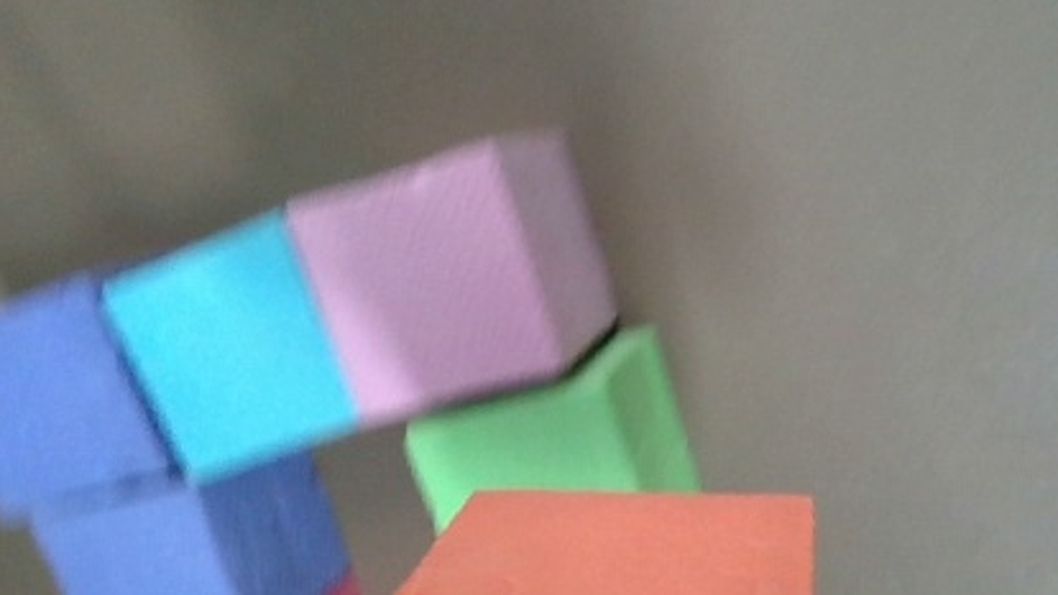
Operator: In three-dimensional space, how far apart are the pink block at (453, 264) and the green block at (591, 430)?
Robot: 55 mm
Operator: How wide is the pink block at (453, 264) from the gripper's point of view?
Robot: 80 mm
